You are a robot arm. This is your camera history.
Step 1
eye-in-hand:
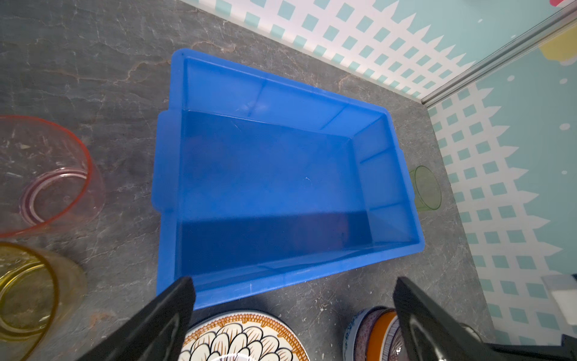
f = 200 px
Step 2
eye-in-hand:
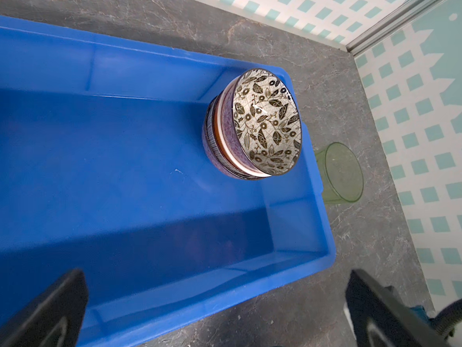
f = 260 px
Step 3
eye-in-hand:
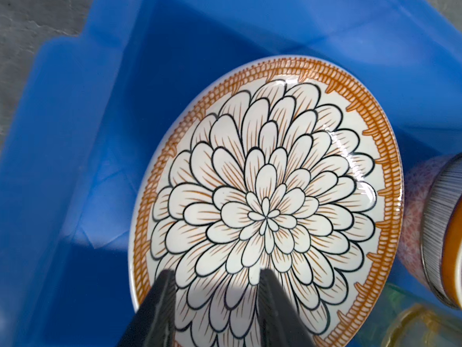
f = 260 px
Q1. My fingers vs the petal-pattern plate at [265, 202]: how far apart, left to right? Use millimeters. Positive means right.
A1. 40

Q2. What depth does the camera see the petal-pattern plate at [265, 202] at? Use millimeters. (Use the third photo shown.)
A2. 195

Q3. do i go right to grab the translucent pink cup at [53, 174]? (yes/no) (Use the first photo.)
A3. No

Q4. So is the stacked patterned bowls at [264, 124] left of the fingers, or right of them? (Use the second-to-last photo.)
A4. right

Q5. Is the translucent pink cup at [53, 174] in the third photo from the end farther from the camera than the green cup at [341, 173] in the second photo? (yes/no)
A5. No

